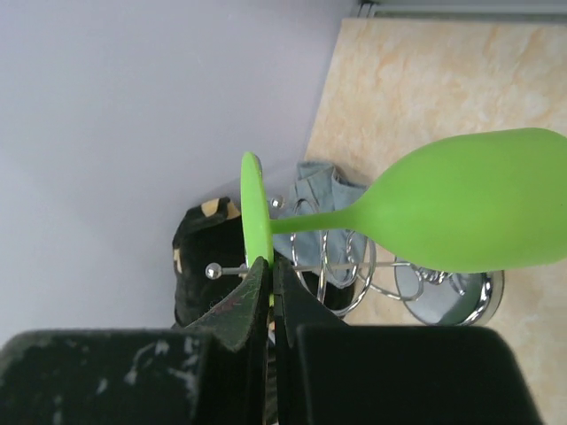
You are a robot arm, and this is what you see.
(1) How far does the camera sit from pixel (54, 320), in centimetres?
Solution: 73.5 cm
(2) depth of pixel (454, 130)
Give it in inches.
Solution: 17.3 in
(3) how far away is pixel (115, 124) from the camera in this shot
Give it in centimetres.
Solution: 60.5 cm
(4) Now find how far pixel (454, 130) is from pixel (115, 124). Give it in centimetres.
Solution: 54.0 cm
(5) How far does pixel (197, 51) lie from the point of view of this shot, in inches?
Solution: 23.7 in
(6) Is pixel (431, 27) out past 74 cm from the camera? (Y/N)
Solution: N
